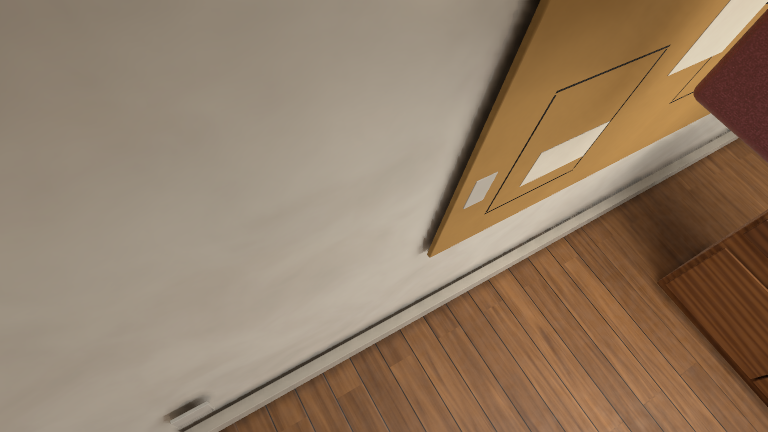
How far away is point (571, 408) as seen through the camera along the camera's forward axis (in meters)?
2.204

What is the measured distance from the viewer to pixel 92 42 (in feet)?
1.636

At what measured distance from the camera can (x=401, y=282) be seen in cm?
190.3

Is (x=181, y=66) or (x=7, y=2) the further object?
(x=181, y=66)

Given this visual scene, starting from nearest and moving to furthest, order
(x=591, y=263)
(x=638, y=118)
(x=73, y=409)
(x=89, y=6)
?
1. (x=89, y=6)
2. (x=73, y=409)
3. (x=638, y=118)
4. (x=591, y=263)

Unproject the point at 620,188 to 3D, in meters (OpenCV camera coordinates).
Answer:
(1.422, -0.165, 2.823)

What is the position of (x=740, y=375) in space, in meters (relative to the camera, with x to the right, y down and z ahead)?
(1.804, 0.807, 2.375)

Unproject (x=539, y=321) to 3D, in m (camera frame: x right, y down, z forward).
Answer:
(0.798, 0.541, 2.408)

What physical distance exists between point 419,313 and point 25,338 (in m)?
1.637

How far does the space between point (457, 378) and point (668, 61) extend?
61.35 inches

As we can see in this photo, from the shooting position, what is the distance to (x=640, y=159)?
2.460 meters

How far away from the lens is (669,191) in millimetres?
2962

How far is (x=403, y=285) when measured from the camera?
195.7 cm

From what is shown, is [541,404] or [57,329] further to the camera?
[541,404]

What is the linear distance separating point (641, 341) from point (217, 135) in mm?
2453

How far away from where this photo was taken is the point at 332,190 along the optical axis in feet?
3.336

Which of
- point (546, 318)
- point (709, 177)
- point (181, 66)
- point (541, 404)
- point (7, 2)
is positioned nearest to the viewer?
point (7, 2)

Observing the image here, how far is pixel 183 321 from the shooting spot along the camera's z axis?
44.89 inches

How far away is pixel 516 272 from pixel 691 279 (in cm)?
85.9

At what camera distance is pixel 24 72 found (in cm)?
48.6

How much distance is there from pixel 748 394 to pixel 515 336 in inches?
47.05

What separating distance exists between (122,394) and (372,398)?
1.112 meters
